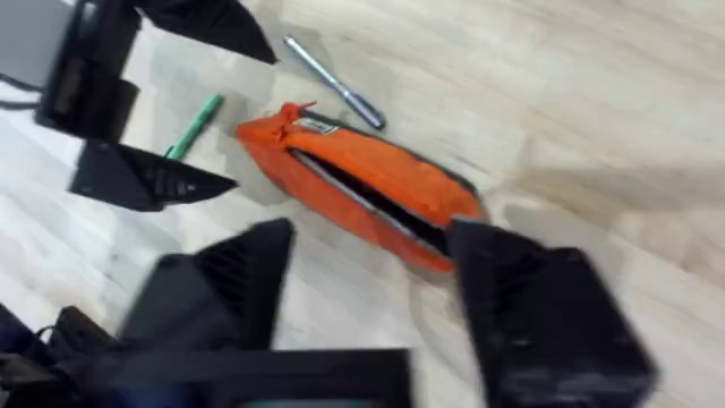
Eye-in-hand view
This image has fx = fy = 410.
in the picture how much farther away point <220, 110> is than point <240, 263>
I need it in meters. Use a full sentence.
In this image, point <220, 110> is behind point <240, 263> by roughly 0.306 m.
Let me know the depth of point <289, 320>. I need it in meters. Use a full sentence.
The distance from the camera to point <289, 320> is 0.431 m.
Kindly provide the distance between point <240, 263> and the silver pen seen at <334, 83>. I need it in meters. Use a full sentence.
The 3D distance between point <240, 263> and the silver pen seen at <334, 83> comes to 0.290 m.
